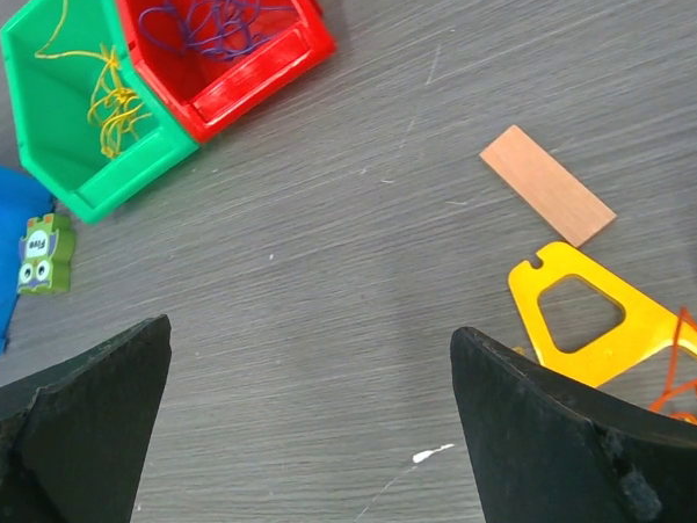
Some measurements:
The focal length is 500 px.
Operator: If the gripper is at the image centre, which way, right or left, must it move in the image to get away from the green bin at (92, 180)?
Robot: Right
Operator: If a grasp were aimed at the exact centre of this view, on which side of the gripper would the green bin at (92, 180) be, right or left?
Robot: Left
